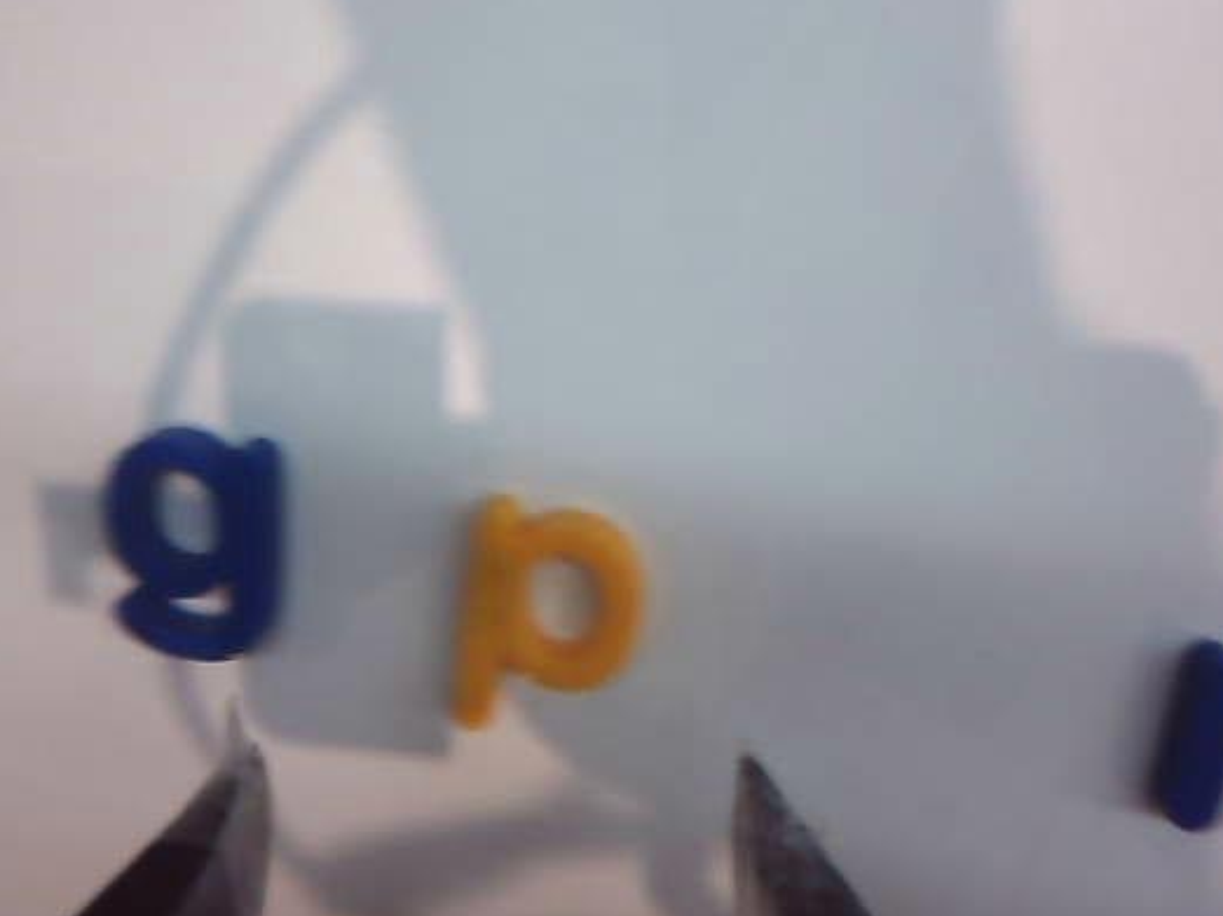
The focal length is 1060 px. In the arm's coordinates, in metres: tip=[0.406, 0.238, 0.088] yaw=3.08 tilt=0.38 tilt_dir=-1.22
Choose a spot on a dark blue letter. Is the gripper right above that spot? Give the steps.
Dark blue letter: pixel (240, 479)
Going straight down, the gripper lands at: (581, 583)
Gap right in the image ≈ -0.045 m
Gap up in the image ≈ 0.012 m
Image right, in the arm's axes = (cos(yaw), sin(yaw)) = (cos(3.08), sin(3.08)) = (-0.998, 0.062)
Image up, in the arm's axes = (-sin(yaw), cos(yaw)) = (-0.062, -0.998)
Move = gap right · image right + gap up · image up = -0.045 · (-0.998, 0.062) + 0.012 · (-0.062, -0.998) = (0.044, -0.015) m
Goal = tip + move = (0.406, 0.238) + (0.044, -0.015) = (0.450, 0.223) m
Distance to move = √(0.044² + (-0.015)²) = 0.046 m
Lined up (within 0.02 m)? 0.046 ≥ 0.02, so no
